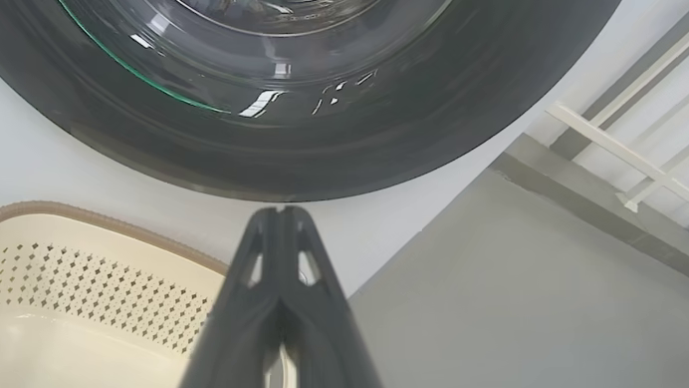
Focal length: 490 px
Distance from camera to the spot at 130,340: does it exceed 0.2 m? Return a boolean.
True
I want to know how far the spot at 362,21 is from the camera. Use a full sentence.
The spot at 362,21 lies at roughly 36.4 cm from the camera.
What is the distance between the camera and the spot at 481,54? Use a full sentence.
The distance between the lens and the spot at 481,54 is 34.6 cm.
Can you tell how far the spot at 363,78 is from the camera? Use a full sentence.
Looking through the camera, the spot at 363,78 is about 36.8 cm away.
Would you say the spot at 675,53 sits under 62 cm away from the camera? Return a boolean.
False
